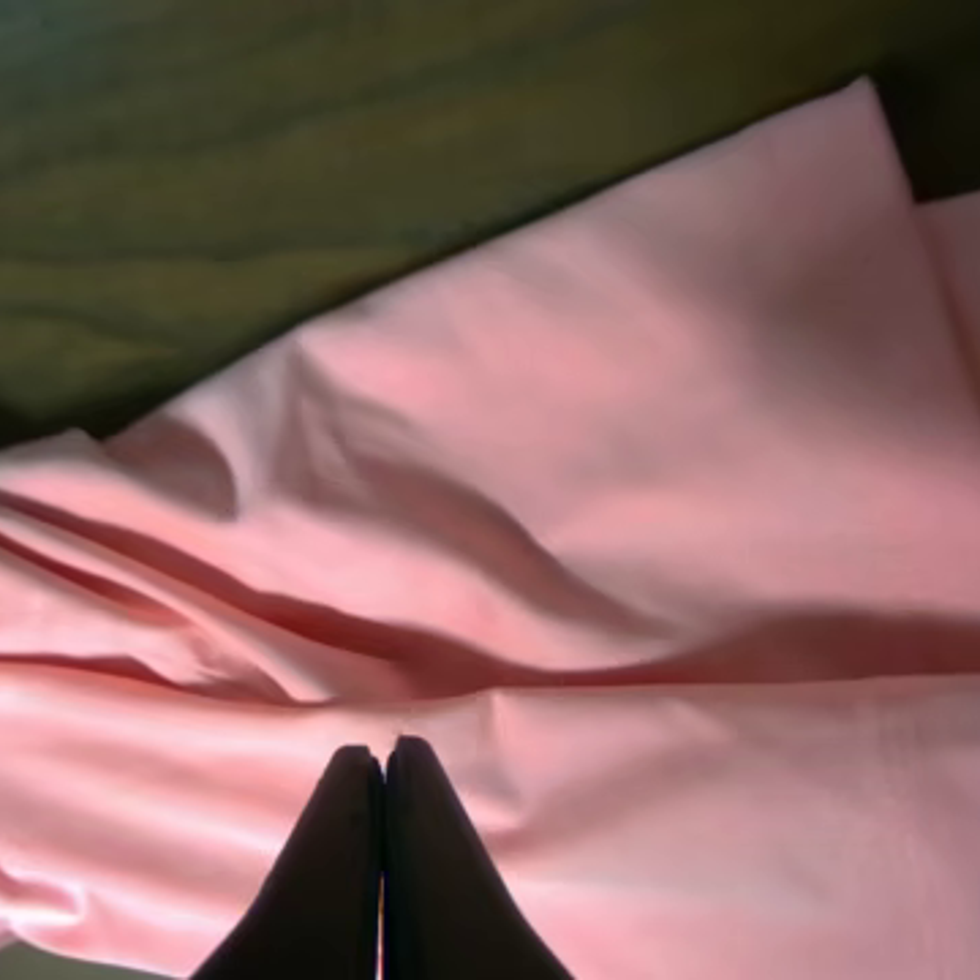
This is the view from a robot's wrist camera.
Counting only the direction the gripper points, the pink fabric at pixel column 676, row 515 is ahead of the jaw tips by 7.4 cm.
